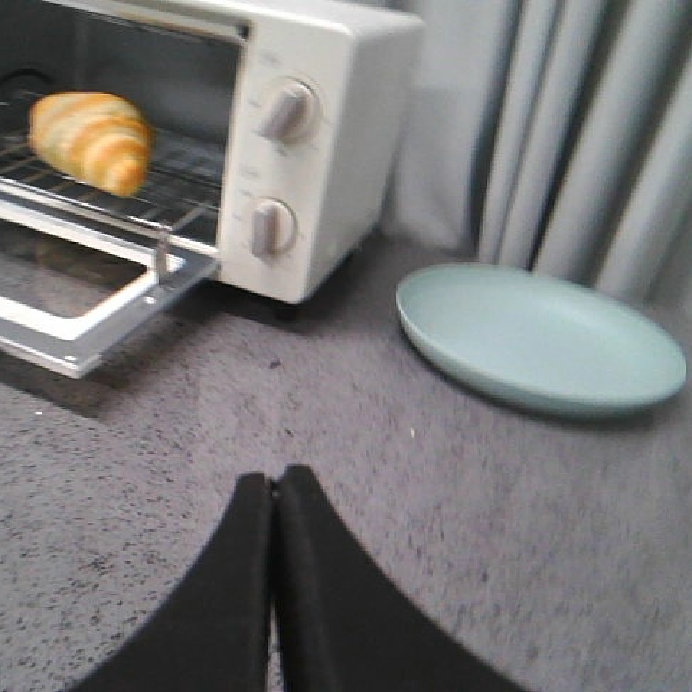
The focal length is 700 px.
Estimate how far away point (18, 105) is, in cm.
63.2
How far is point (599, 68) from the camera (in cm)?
63.4
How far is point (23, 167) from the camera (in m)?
0.575
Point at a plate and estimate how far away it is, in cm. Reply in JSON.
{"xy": [542, 345], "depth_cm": 52.8}
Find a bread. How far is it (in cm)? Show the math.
Pixel: (94, 137)
Edges: (30, 111), (149, 158)
Span in pixels = sqrt((149 - 30)^2 + (158 - 111)^2) = 128 px
Actual span ≈ 9.4 cm
Distance = focal length * actual span / span in pixels = 700 * 9.4 / 128 = 51.4 cm
